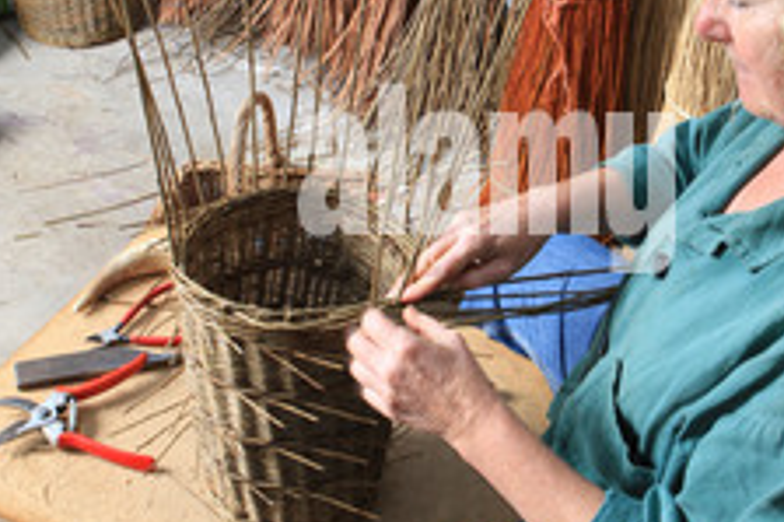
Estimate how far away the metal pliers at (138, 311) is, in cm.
172.5
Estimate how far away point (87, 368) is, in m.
1.633
